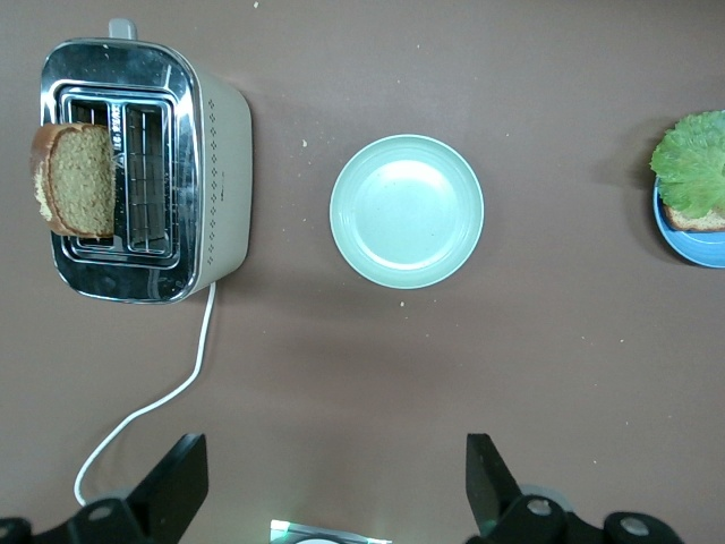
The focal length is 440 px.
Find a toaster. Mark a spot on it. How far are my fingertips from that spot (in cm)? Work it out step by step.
Where the fingertips would meet: pixel (338, 442), depth: about 16.4 cm
Toaster: pixel (222, 170), depth: about 47.0 cm
Forward = object depth - fingertip depth = 47.0 - 16.4 = 30.6 cm
Right of the fingertips: about -14.4 cm
Down from the fingertips: about -17.7 cm
Straight-line distance = sqrt(forward^2 + right^2 + down^2) = sqrt(30.6^2 + (-14.4)^2 + (-17.7)^2) = 38.2 cm
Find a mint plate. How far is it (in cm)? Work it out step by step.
Pixel: (406, 211)
Edge pixels: (329, 211), (484, 211)
Size in the image = 484 - 329 = 155 px
Physical size: about 20.1 cm
Distance = focal length * physical size / size in the image = 440 * 20.1 / 155 = 57.1 cm
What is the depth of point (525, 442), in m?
0.655
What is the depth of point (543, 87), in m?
0.552
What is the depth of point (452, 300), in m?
0.615
